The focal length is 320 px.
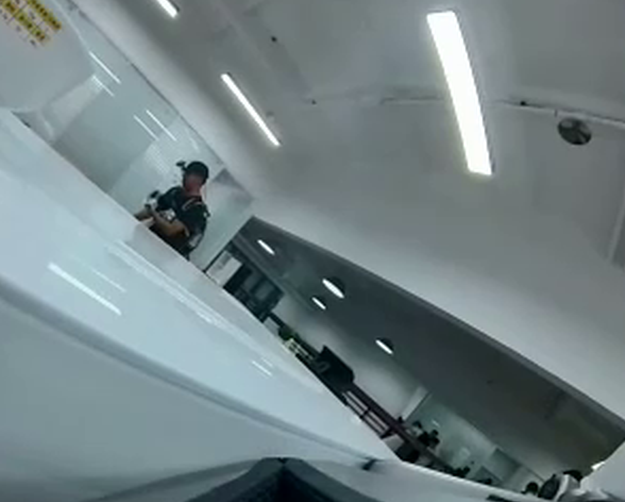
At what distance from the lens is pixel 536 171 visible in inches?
108.53

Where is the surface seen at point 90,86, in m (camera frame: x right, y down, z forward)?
(-2.996, -2.423, 3.746)

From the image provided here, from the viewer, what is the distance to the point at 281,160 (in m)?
5.79

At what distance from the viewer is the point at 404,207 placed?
4028 mm

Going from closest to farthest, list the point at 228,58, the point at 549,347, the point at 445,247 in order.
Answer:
the point at 549,347, the point at 445,247, the point at 228,58

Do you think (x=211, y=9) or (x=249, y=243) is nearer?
(x=211, y=9)

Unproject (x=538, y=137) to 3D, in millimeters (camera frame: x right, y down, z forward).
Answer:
(1953, -1033, 2512)

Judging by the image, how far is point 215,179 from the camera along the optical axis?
5.22m

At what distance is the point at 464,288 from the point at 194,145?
4.38 m

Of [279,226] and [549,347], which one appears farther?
[279,226]

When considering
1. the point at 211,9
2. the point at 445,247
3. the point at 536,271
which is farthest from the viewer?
the point at 211,9

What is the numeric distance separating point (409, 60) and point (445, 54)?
61.33 inches

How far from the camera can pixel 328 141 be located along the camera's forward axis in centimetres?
509.7

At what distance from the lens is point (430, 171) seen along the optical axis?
4014mm

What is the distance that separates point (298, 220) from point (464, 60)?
339.2 centimetres

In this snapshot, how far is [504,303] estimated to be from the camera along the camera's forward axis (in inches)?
112.72

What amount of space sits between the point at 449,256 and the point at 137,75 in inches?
190.22

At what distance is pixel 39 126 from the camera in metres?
3.43

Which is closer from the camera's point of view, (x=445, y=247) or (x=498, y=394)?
(x=445, y=247)

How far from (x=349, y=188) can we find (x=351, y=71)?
1.58 meters

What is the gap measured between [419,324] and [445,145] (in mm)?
2732

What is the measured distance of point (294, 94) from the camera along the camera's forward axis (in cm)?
475.2

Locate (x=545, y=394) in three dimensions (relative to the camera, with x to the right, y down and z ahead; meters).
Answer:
(3.782, 2.134, 4.256)
